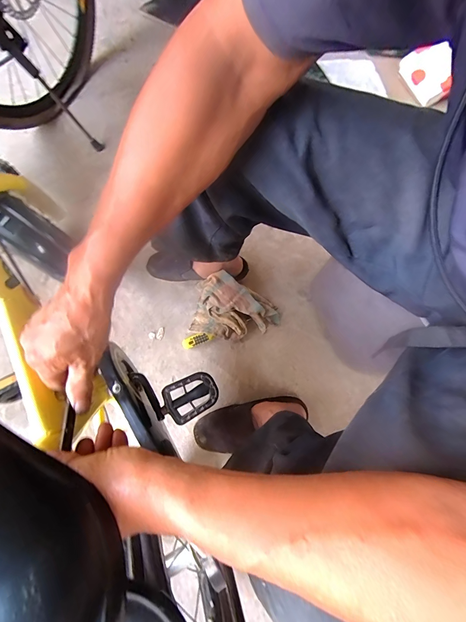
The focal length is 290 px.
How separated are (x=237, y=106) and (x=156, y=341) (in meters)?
0.57

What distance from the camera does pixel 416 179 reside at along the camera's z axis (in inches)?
12.14

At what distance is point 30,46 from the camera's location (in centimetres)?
78.6

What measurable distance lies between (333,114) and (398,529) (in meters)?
0.33

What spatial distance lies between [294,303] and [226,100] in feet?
1.93

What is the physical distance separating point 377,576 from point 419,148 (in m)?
0.35

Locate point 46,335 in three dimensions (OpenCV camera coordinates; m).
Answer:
(-0.169, 0.023, 0.263)

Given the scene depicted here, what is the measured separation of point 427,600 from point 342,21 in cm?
31.1

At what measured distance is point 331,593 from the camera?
15.1 centimetres

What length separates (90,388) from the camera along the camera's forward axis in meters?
0.29

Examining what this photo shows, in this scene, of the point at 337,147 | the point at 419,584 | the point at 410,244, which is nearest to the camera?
the point at 419,584

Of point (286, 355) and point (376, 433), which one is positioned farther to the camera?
point (286, 355)

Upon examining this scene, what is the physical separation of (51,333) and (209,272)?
1.512 feet

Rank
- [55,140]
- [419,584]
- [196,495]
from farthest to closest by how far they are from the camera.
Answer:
1. [55,140]
2. [196,495]
3. [419,584]

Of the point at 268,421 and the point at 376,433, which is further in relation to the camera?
the point at 268,421

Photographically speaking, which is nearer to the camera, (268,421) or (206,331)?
(268,421)

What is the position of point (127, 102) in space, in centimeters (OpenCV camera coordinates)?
(-34.3, -67.7, 94.2)

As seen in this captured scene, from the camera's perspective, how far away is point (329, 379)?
702 millimetres

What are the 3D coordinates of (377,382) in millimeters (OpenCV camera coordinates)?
(362, 178, 726)

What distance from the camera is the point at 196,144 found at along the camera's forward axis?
0.23 m

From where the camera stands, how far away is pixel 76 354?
0.27 metres

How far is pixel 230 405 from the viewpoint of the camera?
674 millimetres

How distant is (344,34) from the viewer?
18.4cm
